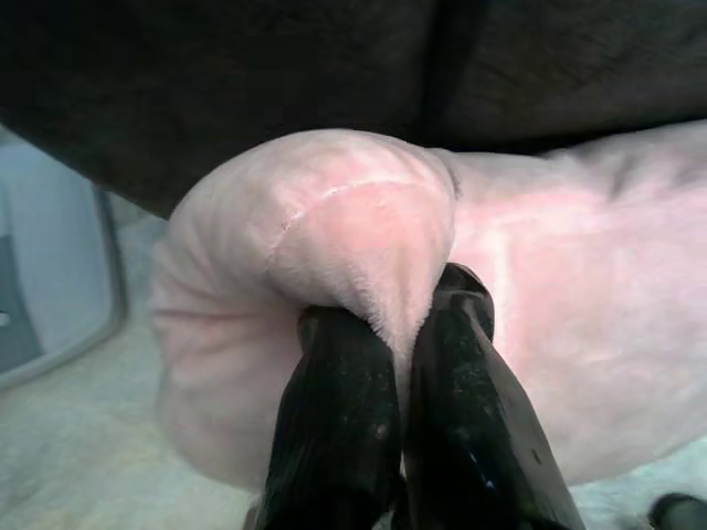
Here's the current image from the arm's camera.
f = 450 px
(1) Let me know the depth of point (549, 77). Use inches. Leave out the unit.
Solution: 6.4
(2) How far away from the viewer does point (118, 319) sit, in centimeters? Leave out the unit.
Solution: 45.8
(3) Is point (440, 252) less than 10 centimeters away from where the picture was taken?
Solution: yes
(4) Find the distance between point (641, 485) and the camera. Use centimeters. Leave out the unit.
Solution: 42.7
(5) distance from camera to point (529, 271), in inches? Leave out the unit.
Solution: 5.1
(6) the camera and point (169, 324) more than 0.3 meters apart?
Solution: no
